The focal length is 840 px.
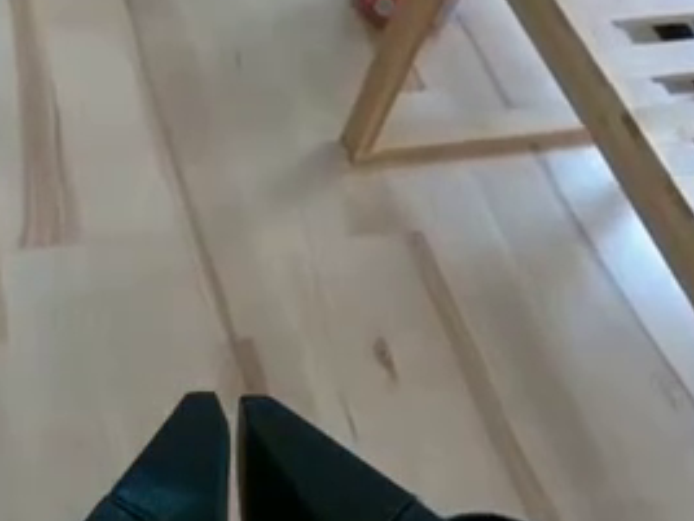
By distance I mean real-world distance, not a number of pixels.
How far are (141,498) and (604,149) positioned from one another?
0.256 meters

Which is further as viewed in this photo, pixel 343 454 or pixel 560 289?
pixel 560 289

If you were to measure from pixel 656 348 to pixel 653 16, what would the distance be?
0.641ft

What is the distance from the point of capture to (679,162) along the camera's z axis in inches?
11.28

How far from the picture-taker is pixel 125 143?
44.2 centimetres

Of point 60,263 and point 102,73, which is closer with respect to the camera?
point 60,263

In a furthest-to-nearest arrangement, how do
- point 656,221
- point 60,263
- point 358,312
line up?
point 358,312
point 60,263
point 656,221

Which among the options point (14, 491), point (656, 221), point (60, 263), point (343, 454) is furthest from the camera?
point (60, 263)

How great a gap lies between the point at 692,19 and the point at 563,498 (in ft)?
0.675

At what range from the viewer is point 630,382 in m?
0.446

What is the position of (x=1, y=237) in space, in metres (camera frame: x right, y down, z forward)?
(-0.169, -0.012, 0.388)

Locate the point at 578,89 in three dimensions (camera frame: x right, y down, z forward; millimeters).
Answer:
(76, -58, 310)

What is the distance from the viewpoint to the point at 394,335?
1.390 feet

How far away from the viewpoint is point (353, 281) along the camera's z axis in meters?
0.434

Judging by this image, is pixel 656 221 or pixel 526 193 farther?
pixel 526 193

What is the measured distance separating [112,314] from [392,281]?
0.472 ft

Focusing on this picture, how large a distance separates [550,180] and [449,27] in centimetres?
12.7

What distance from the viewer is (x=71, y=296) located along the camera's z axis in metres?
0.382

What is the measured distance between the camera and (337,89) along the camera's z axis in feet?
1.666

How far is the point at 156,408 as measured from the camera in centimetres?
36.5

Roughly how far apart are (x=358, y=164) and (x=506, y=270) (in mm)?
97

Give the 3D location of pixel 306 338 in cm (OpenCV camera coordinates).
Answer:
(-2.1, 3.7, 40.8)

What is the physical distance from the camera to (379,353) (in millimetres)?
415
